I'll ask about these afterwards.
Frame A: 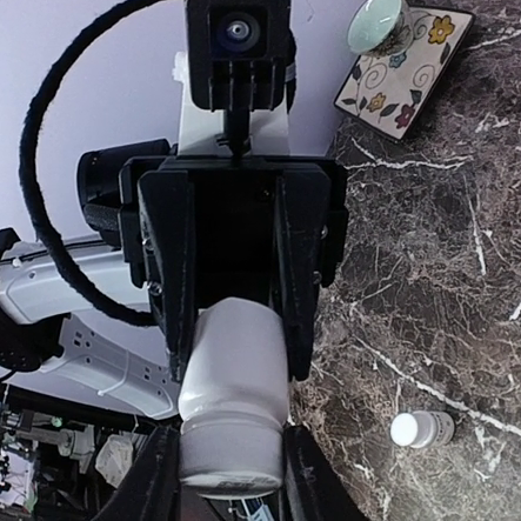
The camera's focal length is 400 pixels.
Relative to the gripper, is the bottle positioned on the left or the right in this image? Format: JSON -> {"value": "right"}
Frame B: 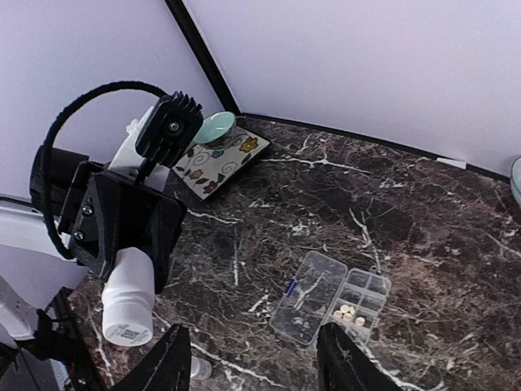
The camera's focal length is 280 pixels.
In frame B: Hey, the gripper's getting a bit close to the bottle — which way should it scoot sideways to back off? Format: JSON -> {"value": "right"}
